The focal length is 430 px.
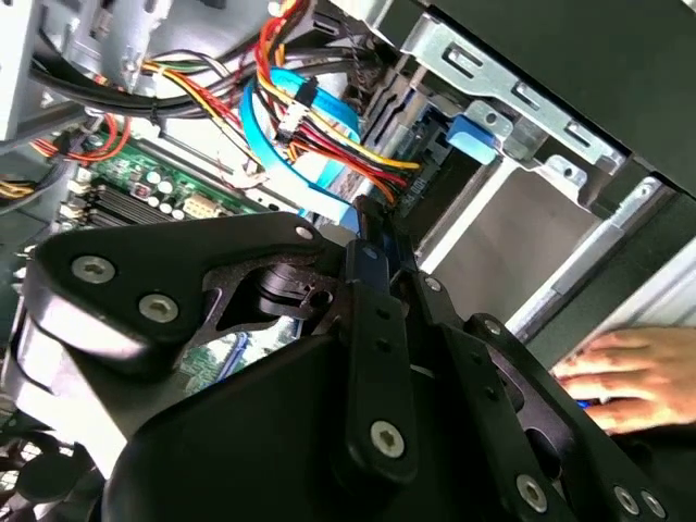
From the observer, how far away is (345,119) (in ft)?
0.632

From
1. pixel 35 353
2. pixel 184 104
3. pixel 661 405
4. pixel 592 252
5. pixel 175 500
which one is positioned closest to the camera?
pixel 175 500

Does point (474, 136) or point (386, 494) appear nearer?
point (386, 494)

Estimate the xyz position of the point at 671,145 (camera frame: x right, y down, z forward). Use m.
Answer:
(0.102, -0.036, 0.134)

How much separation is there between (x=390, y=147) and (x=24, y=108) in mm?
183

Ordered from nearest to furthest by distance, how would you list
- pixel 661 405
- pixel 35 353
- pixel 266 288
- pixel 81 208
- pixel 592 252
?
1. pixel 35 353
2. pixel 266 288
3. pixel 592 252
4. pixel 81 208
5. pixel 661 405

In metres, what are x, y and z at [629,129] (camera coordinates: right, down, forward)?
(0.087, -0.040, 0.132)

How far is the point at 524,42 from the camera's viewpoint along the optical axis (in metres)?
0.120

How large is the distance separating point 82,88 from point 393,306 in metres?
0.200

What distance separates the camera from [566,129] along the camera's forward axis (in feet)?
0.445

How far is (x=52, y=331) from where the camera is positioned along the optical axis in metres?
0.068

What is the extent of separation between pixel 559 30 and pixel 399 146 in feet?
0.198

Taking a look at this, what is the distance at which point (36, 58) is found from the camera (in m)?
0.177

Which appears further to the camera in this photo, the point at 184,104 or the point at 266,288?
the point at 184,104

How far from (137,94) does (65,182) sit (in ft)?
0.371

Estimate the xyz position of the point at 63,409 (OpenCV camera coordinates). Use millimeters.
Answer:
(-49, 26, 73)

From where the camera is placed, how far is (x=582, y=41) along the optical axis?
120mm

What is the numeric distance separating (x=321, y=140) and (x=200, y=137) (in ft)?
0.593

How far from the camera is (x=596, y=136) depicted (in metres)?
0.137

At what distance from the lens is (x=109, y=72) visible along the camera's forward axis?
0.226 metres

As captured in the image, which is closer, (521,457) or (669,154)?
(521,457)

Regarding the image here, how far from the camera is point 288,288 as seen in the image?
0.112 metres
